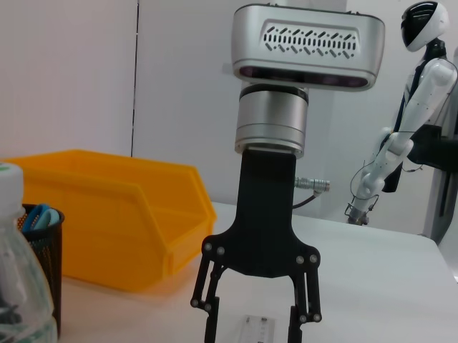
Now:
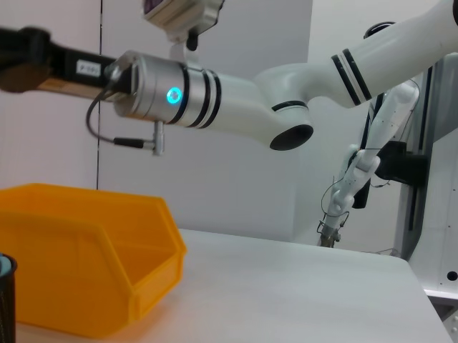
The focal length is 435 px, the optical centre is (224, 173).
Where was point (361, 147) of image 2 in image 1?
[394, 130]
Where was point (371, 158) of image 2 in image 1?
[404, 142]
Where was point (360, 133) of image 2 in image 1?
[394, 117]
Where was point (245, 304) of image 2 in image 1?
hidden
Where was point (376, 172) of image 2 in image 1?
[408, 156]
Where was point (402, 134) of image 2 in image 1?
[437, 118]
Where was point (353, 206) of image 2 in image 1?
[383, 189]
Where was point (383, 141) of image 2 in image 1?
[417, 124]
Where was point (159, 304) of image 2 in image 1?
[190, 266]
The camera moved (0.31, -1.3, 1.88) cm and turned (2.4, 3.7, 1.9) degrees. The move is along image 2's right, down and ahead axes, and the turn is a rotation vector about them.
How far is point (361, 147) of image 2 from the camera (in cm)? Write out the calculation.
Match in image 1: (394, 130)
Lens distortion: small
Without the rotation = (394, 130) rotated by (-2.4, -3.7, -1.9) degrees = (361, 144)
Shift in y = 144 - 147 = -3 px, too small to triangulate
Depth: about 203.0 cm
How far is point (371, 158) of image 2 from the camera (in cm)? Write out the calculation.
Match in image 1: (404, 142)
Lens distortion: small
Without the rotation = (404, 142) rotated by (-2.4, -3.7, -1.9) degrees = (371, 155)
Shift in y = 155 - 158 = -3 px, too small to triangulate
Depth: about 185.6 cm
